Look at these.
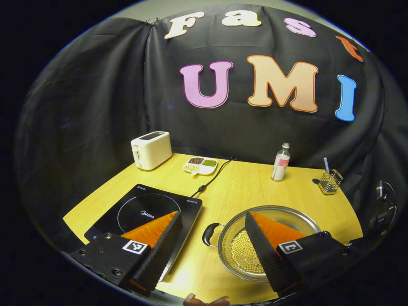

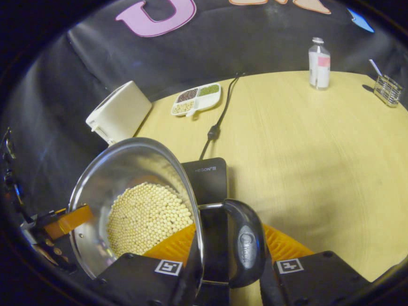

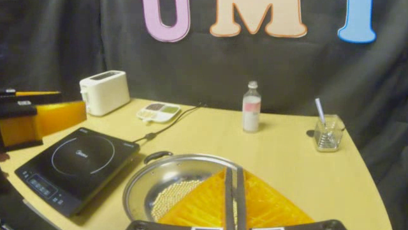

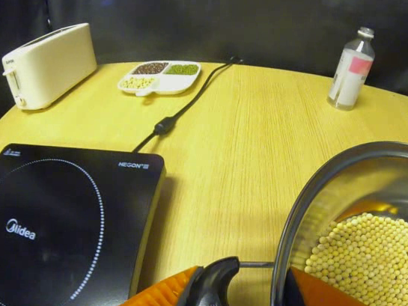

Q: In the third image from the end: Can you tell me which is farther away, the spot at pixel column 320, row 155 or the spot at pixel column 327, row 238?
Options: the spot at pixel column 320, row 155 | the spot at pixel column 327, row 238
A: the spot at pixel column 320, row 155
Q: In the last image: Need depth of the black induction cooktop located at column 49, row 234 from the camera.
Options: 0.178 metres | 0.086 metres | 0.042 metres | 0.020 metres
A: 0.178 metres
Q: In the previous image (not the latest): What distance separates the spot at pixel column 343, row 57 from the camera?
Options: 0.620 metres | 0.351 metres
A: 0.620 metres
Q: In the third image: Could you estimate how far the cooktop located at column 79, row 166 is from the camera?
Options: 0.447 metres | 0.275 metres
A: 0.447 metres
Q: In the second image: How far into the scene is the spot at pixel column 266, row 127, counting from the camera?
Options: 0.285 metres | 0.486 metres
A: 0.285 metres
